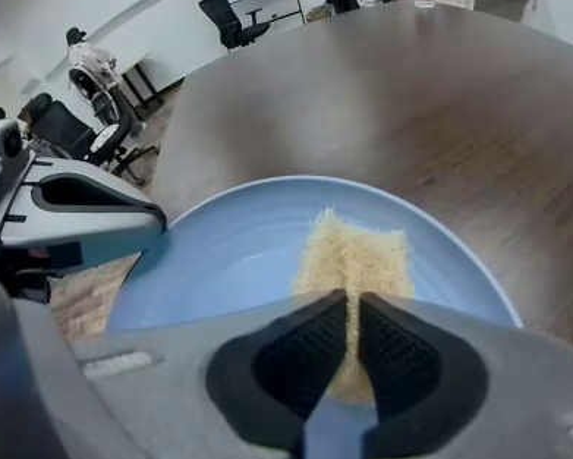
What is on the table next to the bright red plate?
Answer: The plate is blue, not red.
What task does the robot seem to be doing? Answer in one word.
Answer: Cleaning
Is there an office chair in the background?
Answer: Yes, there are black office chairs in the background.
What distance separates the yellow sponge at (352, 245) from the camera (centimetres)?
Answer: 12.1
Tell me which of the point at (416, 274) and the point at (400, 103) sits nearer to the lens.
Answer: point at (416, 274)
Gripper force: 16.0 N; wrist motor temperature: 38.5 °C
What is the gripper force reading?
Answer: 16.0 N
